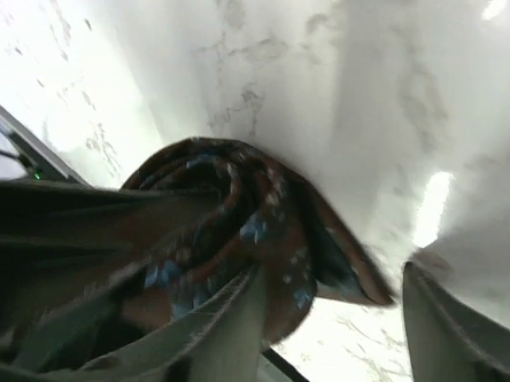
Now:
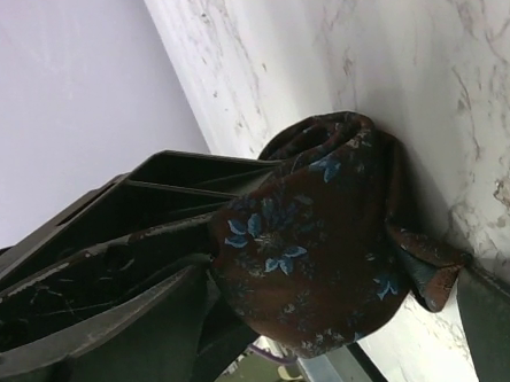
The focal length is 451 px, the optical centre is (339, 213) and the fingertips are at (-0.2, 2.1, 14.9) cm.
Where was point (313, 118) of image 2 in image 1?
[191, 142]
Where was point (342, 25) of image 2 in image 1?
[251, 62]
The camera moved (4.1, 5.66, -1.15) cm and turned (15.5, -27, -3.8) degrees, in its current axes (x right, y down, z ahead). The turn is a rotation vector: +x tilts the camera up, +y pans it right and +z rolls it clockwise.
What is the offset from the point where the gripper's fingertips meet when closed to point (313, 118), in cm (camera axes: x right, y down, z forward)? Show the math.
Same point in image 1: (191, 142)
Lens distortion: small
Without the rotation = (191, 142) rotated by (-15.5, 27, 3.8) degrees = (411, 265)
Shift in y = 265 - 118 = 147 px
Pixels from centre = 265 - 213 = 52 px
Depth = (focal length × move down - pixels from centre × move ahead) / shift = (451 × 5.66 - 52 × (-1.15)) / 147 = (2552.66 - (-59.8)) / 147 = 2612.46 / 147 = 17.8 cm
Right of the camera = (x - centre x) × depth / focal length = (313 - 339) × 17.8 / 451 = -1.0 cm
Down from the camera = (y - centre y) × depth / focal length = (118 - 213) × 17.8 / 451 = -3.7 cm
Offset = (right, down, depth) - fingertips = (-1.0, -3.7, 17.8) - (-0.2, 2.1, 14.9) = (-0.8, -5.8, 2.9) cm
Between the fingers? no
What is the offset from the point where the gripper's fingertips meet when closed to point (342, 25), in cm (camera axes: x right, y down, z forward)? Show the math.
Same point in image 1: (251, 62)
Lens distortion: small
Without the rotation = (251, 62) rotated by (-15.5, 27, 3.8) degrees = (474, 191)
Shift in y = 191 - 25 = 166 px
Pixels from centre = 191 - 213 = -22 px
Depth = (focal length × move down - pixels from centre × move ahead) / shift = (451 × 5.66 - (-22) × (-1.15)) / 166 = (2552.66 - 25.3) / 166 = 2527.36 / 166 = 15.2 cm
Right of the camera = (x - centre x) × depth / focal length = (342 - 339) × 15.2 / 451 = 0.1 cm
Down from the camera = (y - centre y) × depth / focal length = (25 - 213) × 15.2 / 451 = -6.3 cm
Offset = (right, down, depth) - fingertips = (0.1, -6.3, 15.2) - (-0.2, 2.1, 14.9) = (0.3, -8.4, 0.3) cm
Between the fingers? no
